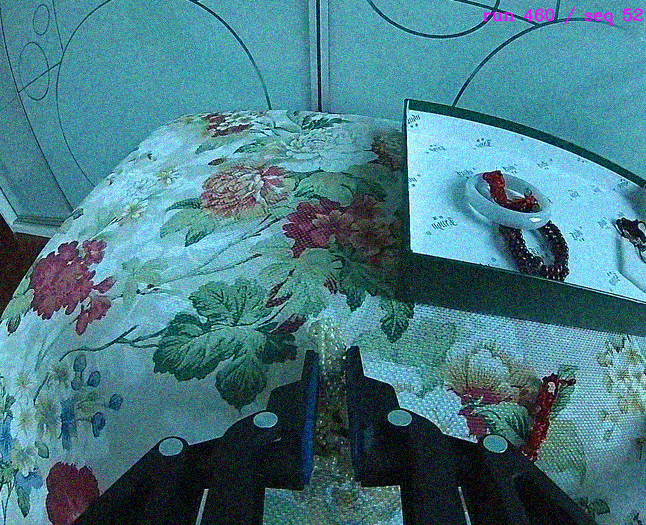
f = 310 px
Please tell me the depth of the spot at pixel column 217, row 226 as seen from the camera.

19.5 cm

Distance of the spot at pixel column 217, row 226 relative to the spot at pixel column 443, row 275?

14.2 cm

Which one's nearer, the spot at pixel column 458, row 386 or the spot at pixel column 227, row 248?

the spot at pixel column 458, row 386

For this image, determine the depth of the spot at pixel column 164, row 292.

16.1 cm

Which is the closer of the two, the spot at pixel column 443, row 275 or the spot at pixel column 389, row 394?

the spot at pixel column 389, row 394

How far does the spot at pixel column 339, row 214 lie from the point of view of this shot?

19.8 cm

